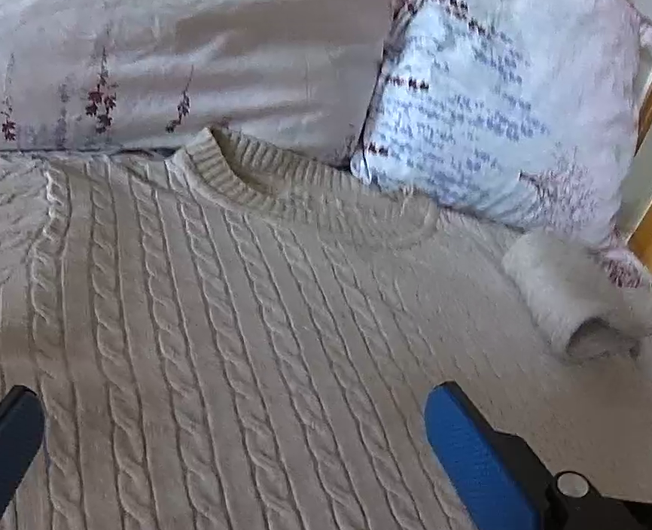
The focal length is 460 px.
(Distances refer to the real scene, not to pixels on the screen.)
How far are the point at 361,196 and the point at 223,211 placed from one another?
13.1 cm

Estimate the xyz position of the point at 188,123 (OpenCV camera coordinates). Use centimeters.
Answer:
(-9.5, -10.1, 30.6)

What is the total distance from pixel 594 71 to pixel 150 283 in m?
0.500

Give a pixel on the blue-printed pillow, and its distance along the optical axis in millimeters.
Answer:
[503, 85], 391 millimeters

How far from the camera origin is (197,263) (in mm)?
254

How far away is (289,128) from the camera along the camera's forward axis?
0.343 meters

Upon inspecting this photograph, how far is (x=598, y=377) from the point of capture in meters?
0.324

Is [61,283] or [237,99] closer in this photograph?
[61,283]

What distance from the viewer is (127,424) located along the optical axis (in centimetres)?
16.2

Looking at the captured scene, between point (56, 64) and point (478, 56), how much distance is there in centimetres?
34.6

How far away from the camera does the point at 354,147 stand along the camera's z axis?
1.325ft

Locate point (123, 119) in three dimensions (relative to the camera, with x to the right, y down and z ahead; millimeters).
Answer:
(-134, -100, 279)

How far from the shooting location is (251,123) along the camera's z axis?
0.327 meters

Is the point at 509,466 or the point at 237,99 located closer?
the point at 509,466

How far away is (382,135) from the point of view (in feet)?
1.289

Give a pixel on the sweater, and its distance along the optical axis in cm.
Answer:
[207, 374], 19.8 cm

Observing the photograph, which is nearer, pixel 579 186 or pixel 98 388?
pixel 98 388

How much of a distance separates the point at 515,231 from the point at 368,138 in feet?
0.592

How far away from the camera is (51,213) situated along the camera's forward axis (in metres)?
0.226
